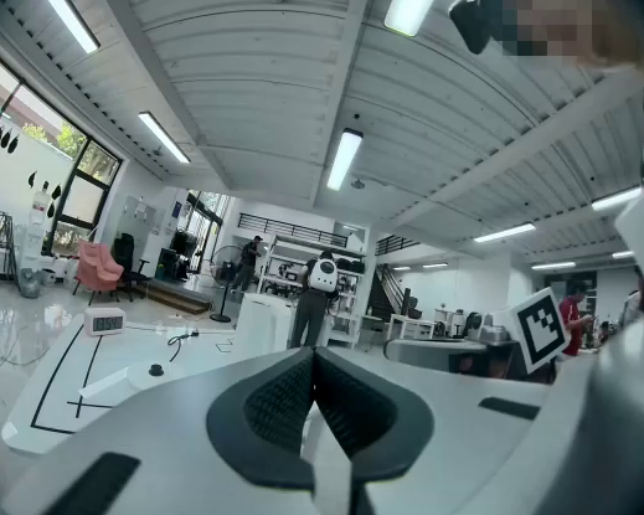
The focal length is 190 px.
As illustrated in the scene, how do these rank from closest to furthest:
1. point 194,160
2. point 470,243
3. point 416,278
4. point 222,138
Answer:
point 222,138
point 194,160
point 470,243
point 416,278

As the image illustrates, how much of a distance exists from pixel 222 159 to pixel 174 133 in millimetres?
937

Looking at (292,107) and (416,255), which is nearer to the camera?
(292,107)

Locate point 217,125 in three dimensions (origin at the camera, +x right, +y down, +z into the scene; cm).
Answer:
(-140.6, -182.1, 204.6)

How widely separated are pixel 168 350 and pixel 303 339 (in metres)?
1.987

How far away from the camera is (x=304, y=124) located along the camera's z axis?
76.90 inches

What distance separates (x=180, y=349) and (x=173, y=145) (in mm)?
2862

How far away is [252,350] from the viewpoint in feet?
1.530

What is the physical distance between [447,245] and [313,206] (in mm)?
3494

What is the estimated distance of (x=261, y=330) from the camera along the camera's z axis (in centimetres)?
47.4

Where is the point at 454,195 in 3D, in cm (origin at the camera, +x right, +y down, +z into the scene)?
(193.6, -90.4, 235.8)

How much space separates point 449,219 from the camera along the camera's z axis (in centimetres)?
336.1

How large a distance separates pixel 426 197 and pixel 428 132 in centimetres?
135.3

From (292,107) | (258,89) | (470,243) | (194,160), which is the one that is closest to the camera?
(258,89)

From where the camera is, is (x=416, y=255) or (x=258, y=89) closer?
(x=258, y=89)

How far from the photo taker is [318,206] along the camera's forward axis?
401.2 cm

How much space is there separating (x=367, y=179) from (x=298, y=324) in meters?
2.393

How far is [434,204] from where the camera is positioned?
2795mm

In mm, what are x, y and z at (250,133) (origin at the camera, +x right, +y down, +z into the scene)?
(-964, -1706, 2185)

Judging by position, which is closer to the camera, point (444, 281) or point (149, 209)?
point (149, 209)

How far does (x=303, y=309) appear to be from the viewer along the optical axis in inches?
86.80

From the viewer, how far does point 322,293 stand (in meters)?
2.206

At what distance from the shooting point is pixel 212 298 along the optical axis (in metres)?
3.683
